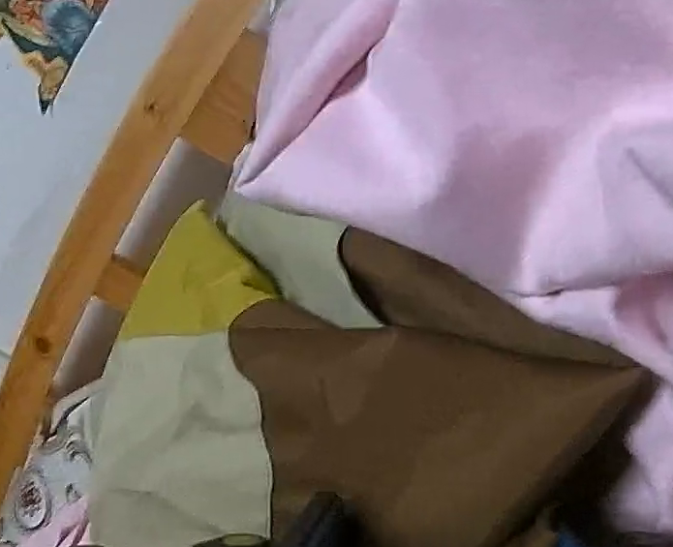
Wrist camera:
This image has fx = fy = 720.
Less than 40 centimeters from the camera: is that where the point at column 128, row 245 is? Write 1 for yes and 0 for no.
0
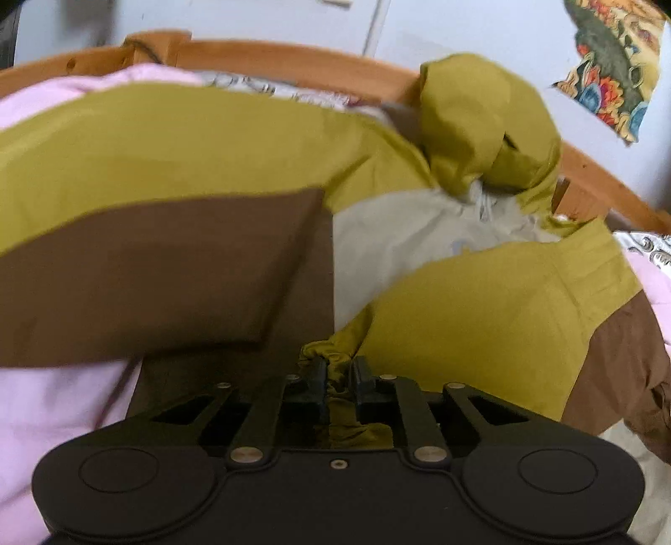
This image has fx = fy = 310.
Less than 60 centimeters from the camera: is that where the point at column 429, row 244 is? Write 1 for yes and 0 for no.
1
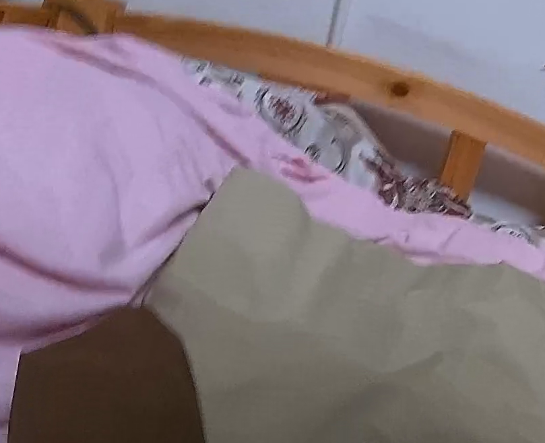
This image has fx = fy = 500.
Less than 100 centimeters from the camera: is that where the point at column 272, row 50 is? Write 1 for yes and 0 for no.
1
